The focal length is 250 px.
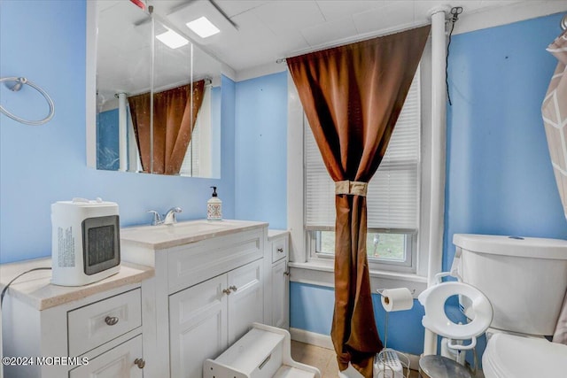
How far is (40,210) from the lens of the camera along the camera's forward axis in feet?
3.43

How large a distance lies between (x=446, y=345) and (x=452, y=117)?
1310mm

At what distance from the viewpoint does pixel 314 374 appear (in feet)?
4.41

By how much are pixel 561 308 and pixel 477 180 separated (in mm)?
695

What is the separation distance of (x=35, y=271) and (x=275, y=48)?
1850mm

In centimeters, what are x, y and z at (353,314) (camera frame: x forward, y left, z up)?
(153, -44, -78)

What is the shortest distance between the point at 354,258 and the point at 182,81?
166cm

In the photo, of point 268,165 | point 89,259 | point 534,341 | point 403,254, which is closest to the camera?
point 89,259

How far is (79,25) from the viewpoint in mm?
1176

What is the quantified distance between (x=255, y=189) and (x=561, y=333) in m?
1.91

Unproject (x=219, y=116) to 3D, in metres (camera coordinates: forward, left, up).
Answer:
(1.98, 0.51, 0.58)

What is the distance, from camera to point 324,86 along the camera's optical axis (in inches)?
69.6

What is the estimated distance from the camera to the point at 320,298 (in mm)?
1860

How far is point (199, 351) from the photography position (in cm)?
117

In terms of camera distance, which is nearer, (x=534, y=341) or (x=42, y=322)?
(x=42, y=322)

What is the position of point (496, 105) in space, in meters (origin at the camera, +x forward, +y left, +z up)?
(1.42, -1.23, 0.48)

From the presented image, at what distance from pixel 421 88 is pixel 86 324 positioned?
2.00 meters

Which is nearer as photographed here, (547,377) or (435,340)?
(547,377)

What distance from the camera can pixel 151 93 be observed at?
4.89ft

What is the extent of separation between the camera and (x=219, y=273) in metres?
1.29

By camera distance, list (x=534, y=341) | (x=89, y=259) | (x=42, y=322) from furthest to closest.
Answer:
(x=534, y=341) > (x=89, y=259) > (x=42, y=322)

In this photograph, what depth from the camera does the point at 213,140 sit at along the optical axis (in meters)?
1.95

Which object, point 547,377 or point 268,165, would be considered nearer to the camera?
point 547,377
